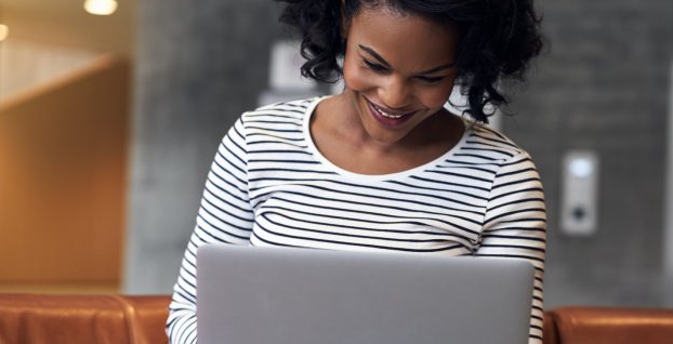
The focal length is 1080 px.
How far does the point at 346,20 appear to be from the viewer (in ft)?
6.12

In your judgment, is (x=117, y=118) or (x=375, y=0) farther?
(x=117, y=118)

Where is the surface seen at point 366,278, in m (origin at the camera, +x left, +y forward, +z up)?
(-0.04, 1.37, -0.13)

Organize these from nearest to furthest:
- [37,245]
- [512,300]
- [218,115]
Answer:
[512,300], [218,115], [37,245]

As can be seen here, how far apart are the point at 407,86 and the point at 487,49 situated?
156 millimetres

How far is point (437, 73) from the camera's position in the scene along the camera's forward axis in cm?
173

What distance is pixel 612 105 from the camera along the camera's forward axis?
538cm

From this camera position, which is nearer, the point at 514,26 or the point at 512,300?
the point at 512,300

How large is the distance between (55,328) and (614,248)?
3.64m

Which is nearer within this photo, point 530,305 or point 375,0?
point 530,305

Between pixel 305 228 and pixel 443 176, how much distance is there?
0.25 metres

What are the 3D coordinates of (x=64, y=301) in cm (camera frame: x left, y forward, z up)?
(59, 238, -28)

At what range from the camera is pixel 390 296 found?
137 cm

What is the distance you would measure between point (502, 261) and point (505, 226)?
1.46 ft

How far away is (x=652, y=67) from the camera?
5.35 m

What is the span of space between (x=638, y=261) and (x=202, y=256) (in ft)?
14.2

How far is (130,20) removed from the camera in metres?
8.96

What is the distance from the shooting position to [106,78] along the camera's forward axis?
1197 centimetres

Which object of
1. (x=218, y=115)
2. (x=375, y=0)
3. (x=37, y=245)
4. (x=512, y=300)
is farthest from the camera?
(x=37, y=245)

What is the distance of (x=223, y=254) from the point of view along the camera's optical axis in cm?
136

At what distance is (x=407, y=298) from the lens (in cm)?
137

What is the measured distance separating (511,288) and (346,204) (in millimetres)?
499

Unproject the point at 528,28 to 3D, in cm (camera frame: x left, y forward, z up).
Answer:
(-33, 186, 25)
